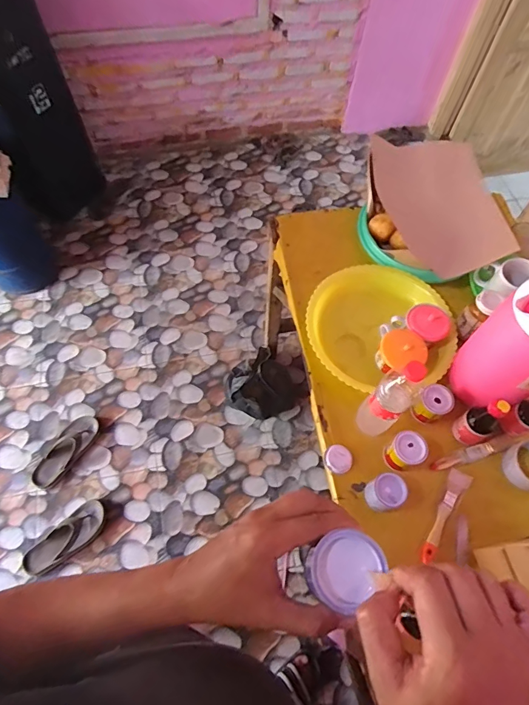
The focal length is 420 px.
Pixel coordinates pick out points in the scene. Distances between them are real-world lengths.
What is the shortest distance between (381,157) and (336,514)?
3.016ft

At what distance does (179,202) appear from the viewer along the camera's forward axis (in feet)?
6.70

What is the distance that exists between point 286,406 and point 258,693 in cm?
121.3

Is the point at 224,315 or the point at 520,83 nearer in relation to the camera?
the point at 224,315

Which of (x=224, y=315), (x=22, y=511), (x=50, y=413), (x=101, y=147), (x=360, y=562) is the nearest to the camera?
(x=360, y=562)

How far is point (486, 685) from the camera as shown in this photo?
8.49 inches

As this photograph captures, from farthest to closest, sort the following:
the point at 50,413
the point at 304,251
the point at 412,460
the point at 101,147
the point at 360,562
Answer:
the point at 101,147 → the point at 50,413 → the point at 304,251 → the point at 412,460 → the point at 360,562

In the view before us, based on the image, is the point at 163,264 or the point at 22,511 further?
the point at 163,264

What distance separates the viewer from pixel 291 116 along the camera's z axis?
2116 mm

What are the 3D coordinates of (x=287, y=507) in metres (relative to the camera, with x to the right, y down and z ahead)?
(0.019, 0.127, 0.343)

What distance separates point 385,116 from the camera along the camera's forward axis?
87.88 inches

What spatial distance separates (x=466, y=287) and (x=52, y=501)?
139.6 cm

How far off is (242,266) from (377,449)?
125.8 centimetres

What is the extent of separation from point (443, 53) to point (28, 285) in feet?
7.16

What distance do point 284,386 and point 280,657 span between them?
0.80 meters

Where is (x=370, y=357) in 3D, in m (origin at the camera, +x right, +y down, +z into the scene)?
(0.211, 0.010, 0.828)

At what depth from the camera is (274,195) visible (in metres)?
2.06

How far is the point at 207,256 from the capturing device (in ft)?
6.15

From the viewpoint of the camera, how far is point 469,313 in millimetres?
843

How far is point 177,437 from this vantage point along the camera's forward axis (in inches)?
59.47

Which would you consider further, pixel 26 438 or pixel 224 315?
pixel 224 315

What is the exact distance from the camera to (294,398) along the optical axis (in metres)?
1.57

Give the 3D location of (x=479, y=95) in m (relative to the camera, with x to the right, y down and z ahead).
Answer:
(1.060, -1.267, 2.062)
